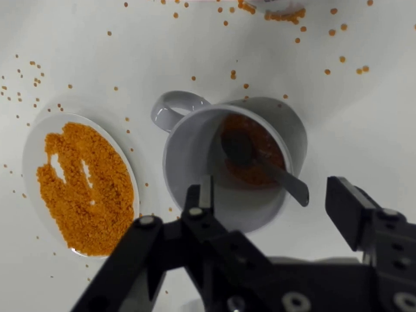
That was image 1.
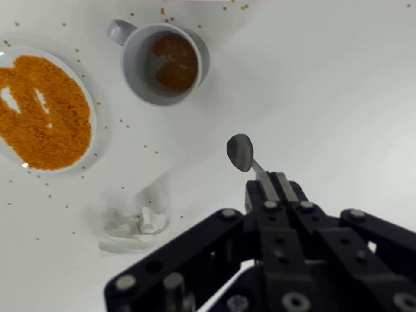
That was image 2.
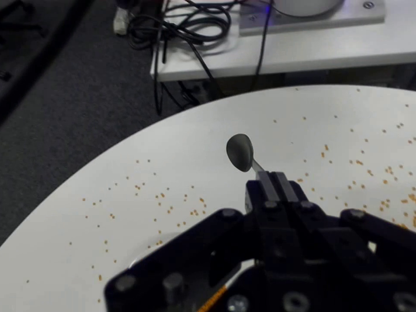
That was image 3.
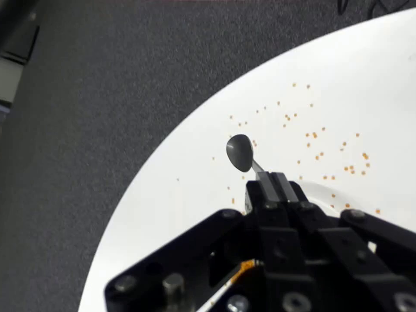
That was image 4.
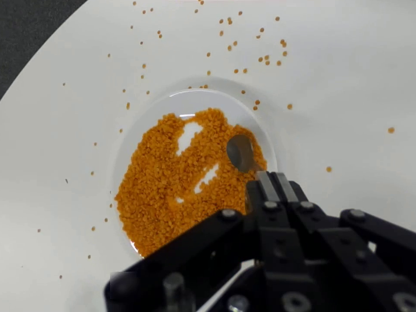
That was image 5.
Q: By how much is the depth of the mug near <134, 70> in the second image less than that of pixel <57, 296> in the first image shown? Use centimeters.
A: 13.2 cm
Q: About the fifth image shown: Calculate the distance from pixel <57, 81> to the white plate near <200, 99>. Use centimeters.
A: 24.4 cm
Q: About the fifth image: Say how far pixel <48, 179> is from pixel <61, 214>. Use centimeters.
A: 5.5 cm
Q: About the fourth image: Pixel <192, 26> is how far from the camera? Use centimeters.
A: 177.2 cm
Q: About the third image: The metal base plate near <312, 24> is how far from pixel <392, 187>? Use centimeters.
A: 31.3 cm
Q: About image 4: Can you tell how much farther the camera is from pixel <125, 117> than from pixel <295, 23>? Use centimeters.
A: 70.7 cm
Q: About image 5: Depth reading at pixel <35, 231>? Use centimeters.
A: 41.1 cm
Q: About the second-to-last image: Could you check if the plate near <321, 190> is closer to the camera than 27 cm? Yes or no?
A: no
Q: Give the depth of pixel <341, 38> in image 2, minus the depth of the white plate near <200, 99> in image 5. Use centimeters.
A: 5.7 cm
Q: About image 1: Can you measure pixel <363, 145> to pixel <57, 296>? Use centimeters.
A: 48.8 cm
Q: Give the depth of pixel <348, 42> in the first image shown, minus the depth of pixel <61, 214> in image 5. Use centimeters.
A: -16.3 cm
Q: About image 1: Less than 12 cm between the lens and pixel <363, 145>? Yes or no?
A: no
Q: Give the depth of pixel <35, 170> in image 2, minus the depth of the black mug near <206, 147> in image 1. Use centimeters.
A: 22.2 cm
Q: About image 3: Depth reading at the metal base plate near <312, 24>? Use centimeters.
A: 52.9 cm
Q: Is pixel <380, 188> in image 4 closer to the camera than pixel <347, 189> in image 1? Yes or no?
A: no
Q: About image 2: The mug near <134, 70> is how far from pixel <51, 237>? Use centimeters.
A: 37.8 cm
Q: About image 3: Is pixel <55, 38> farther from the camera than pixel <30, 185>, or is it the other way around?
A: pixel <55, 38>
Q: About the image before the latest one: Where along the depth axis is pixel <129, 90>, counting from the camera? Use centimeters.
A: 207.1 cm
